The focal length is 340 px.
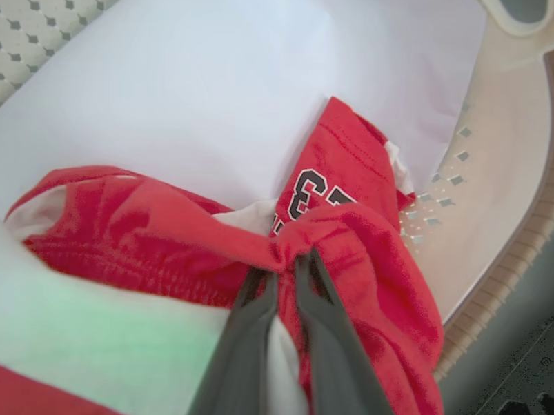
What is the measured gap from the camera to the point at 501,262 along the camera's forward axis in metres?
0.125

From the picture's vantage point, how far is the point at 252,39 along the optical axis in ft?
0.638

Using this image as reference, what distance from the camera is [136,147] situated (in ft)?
0.636

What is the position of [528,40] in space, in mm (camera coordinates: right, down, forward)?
(95, -63, 125)

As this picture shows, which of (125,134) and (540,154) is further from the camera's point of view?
(125,134)

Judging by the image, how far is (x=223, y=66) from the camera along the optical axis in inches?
7.74

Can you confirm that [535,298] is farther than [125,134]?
Yes

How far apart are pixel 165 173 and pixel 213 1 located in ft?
0.322

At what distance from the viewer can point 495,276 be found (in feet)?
0.406

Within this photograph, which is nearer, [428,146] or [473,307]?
[473,307]

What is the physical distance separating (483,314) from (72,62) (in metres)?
0.234

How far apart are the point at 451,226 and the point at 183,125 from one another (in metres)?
0.153

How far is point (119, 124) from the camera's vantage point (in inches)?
7.56

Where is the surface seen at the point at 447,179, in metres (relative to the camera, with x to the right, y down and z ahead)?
(0.084, -0.014, 0.164)

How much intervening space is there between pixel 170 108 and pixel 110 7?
0.214ft

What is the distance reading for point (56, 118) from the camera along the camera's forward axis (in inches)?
7.34

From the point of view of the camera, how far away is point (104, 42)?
0.622 ft
